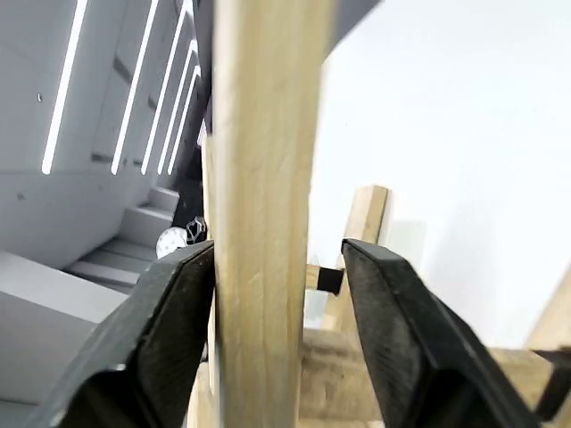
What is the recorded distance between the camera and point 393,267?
0.074 m

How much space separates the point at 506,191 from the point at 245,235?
0.194 m

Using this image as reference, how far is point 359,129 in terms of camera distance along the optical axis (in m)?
0.419

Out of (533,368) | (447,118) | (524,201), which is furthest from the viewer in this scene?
(447,118)

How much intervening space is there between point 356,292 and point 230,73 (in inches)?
2.85

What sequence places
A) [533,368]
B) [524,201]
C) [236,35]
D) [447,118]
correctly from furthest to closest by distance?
[447,118], [524,201], [533,368], [236,35]

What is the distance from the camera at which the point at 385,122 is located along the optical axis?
1.162 ft

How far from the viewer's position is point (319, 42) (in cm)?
6.5

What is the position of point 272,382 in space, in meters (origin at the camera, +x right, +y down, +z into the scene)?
(-0.003, 0.043, 0.077)

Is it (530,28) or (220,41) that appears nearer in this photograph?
(220,41)

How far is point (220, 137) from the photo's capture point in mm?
67

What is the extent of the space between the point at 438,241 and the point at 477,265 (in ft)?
0.132

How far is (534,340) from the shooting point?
139 mm

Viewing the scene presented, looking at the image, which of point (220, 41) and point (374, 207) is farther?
point (374, 207)

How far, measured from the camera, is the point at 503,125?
0.650ft

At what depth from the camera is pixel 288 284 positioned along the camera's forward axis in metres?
0.073

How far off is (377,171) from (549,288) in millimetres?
224

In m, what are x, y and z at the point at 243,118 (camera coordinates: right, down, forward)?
(-0.010, -0.027, 0.065)

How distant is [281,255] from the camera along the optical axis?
0.072 m

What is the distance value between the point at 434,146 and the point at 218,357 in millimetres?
269

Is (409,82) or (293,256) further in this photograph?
(409,82)

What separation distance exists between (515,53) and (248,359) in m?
0.288

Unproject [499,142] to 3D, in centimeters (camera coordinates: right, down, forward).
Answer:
(15.8, -6.4, 19.7)
